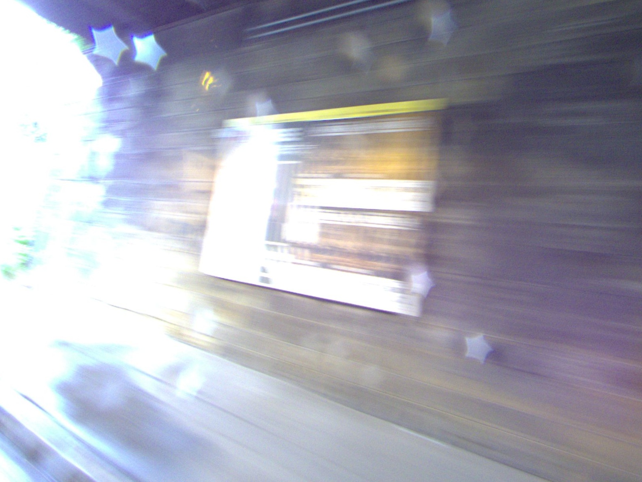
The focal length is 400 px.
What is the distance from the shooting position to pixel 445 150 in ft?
10.8

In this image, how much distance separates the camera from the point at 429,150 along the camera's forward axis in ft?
11.0

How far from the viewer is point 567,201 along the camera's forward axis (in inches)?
107

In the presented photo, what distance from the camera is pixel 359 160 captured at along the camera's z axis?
369cm

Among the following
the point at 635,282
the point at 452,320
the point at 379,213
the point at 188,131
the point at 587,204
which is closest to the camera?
the point at 635,282

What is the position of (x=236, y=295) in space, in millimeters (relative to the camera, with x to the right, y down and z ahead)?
(-911, 570, 4341)

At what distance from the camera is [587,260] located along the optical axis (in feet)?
8.63

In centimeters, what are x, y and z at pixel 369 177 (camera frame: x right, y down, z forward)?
(45, -56, 362)

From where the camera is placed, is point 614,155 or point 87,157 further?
point 87,157

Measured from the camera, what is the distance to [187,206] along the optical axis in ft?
16.5

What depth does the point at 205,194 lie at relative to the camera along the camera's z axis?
4842 millimetres

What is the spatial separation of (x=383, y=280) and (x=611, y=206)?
1.72 m

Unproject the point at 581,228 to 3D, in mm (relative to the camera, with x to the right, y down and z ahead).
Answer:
(1794, -83, 2661)

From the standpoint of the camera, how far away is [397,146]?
3421mm

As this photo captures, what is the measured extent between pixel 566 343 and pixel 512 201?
1032 millimetres

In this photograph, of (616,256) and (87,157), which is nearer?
(616,256)

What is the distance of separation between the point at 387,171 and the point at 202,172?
250 cm

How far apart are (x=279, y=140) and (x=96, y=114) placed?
4066 millimetres

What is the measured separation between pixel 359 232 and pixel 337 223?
0.27 meters

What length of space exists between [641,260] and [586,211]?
0.44m

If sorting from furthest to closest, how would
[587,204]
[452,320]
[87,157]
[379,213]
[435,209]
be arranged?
[87,157]
[379,213]
[435,209]
[452,320]
[587,204]

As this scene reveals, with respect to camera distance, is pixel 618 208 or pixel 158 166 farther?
pixel 158 166

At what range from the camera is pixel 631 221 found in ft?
8.21
